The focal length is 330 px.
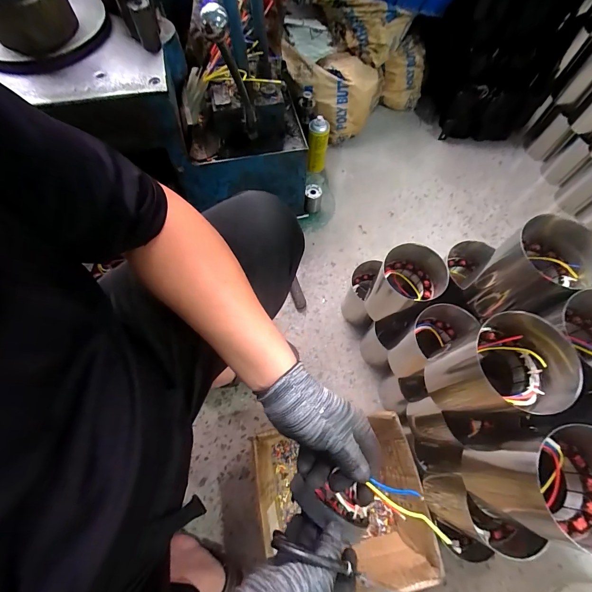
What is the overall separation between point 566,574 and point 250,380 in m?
0.847

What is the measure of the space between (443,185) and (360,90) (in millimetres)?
409

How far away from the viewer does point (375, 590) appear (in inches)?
22.23

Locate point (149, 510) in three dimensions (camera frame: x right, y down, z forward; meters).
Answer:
(-0.163, 0.239, 0.366)

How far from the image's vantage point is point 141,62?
0.636m

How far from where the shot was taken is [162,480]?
15.36 inches

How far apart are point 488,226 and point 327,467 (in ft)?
3.260

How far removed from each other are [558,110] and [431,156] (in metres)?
0.428

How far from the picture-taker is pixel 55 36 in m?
0.598

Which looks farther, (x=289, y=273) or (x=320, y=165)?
(x=320, y=165)

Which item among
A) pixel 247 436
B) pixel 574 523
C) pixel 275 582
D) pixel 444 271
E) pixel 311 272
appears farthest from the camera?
pixel 311 272

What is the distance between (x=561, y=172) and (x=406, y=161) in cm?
50.5

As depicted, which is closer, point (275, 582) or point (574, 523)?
point (275, 582)

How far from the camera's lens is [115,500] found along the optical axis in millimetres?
302

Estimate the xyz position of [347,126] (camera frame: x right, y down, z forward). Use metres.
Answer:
(0.174, -0.568, 1.103)

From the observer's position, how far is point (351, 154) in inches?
44.64

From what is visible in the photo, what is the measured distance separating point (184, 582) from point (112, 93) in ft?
2.827

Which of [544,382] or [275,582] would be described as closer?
[275,582]

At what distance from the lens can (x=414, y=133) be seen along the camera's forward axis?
3.859 ft

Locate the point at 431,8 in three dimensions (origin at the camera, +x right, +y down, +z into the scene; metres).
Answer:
(0.417, -0.885, 1.012)

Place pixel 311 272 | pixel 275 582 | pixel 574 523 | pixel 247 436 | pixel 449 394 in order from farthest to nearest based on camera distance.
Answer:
pixel 311 272 → pixel 247 436 → pixel 449 394 → pixel 574 523 → pixel 275 582

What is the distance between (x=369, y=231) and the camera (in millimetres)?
1017

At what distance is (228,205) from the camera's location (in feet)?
1.491
